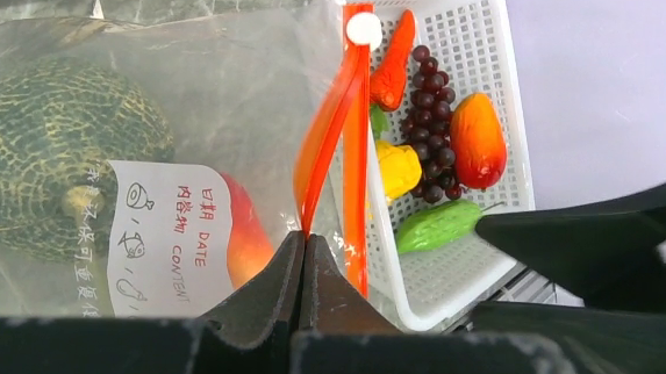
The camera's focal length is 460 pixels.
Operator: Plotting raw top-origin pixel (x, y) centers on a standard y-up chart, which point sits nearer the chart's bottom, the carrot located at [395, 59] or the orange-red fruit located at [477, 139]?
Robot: the carrot
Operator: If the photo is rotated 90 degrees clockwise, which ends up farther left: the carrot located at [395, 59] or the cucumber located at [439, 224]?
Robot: the cucumber
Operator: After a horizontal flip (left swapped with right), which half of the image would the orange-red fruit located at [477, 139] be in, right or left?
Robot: left
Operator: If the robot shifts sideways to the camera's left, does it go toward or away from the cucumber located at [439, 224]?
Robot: away from
